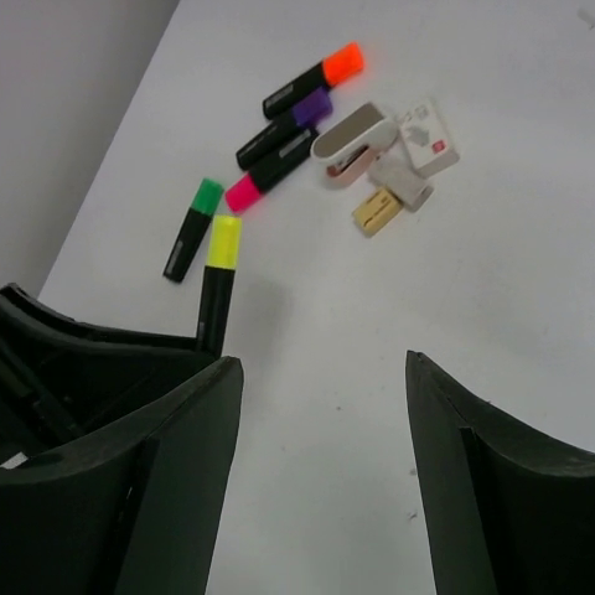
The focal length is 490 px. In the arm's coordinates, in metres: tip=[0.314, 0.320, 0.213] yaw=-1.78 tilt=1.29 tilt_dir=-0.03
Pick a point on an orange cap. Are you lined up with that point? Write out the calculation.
Orange cap: pixel (345, 62)
Spot straight below the gripper: (489, 425)
Error right in the picture ≈ -0.077 m
Error up in the picture ≈ 0.300 m
Picture right, in the arm's axes = (cos(yaw), sin(yaw)) = (cos(-1.78), sin(-1.78)) = (-0.208, -0.978)
Picture up, in the arm's axes = (-sin(yaw), cos(yaw)) = (0.978, -0.208)
Move = error right * picture right + error up * picture up = -0.077 * (-0.208, -0.978) + 0.300 * (0.978, -0.208) = (0.309, 0.013) m
Goal = tip + move = (0.314, 0.320) + (0.309, 0.013) = (0.623, 0.333) m
Distance to move = sqrt(0.309^2 + 0.013^2) = 0.309 m
Lined up (within 0.02 m)? 0.309 >= 0.02, so no
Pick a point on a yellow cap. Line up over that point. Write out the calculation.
Yellow cap: pixel (227, 228)
Spot straight below the gripper: (489, 425)
Error right in the picture ≈ -0.114 m
Error up in the picture ≈ 0.112 m
Picture right, in the arm's axes = (cos(yaw), sin(yaw)) = (cos(-1.78), sin(-1.78)) = (-0.208, -0.978)
Picture up, in the arm's axes = (-sin(yaw), cos(yaw)) = (0.978, -0.208)
Move = error right * picture right + error up * picture up = -0.114 * (-0.208, -0.978) + 0.112 * (0.978, -0.208) = (0.133, 0.088) m
Goal = tip + move = (0.314, 0.320) + (0.133, 0.088) = (0.447, 0.408) m
Distance to move = sqrt(0.133^2 + 0.088^2) = 0.159 m
Already lined up (within 0.02 m)? 0.159 >= 0.02, so no
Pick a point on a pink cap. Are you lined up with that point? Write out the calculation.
Pink cap: pixel (241, 197)
Spot straight below the gripper: (489, 425)
Error right in the picture ≈ -0.191 m
Error up in the picture ≈ 0.210 m
Picture right, in the arm's axes = (cos(yaw), sin(yaw)) = (cos(-1.78), sin(-1.78)) = (-0.208, -0.978)
Picture up, in the arm's axes = (-sin(yaw), cos(yaw)) = (0.978, -0.208)
Move = error right * picture right + error up * picture up = -0.191 * (-0.208, -0.978) + 0.210 * (0.978, -0.208) = (0.245, 0.143) m
Goal = tip + move = (0.314, 0.320) + (0.245, 0.143) = (0.559, 0.463) m
Distance to move = sqrt(0.245^2 + 0.143^2) = 0.284 m
Lined up (within 0.02 m)? 0.284 >= 0.02, so no
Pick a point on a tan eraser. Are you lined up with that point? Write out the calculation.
Tan eraser: pixel (381, 207)
Spot straight below the gripper: (489, 425)
Error right in the picture ≈ -0.055 m
Error up in the picture ≈ 0.158 m
Picture right, in the arm's axes = (cos(yaw), sin(yaw)) = (cos(-1.78), sin(-1.78)) = (-0.208, -0.978)
Picture up, in the arm's axes = (-sin(yaw), cos(yaw)) = (0.978, -0.208)
Move = error right * picture right + error up * picture up = -0.055 * (-0.208, -0.978) + 0.158 * (0.978, -0.208) = (0.166, 0.021) m
Goal = tip + move = (0.314, 0.320) + (0.166, 0.021) = (0.480, 0.341) m
Distance to move = sqrt(0.166^2 + 0.021^2) = 0.167 m
Lined up (within 0.02 m)? 0.167 >= 0.02, so no
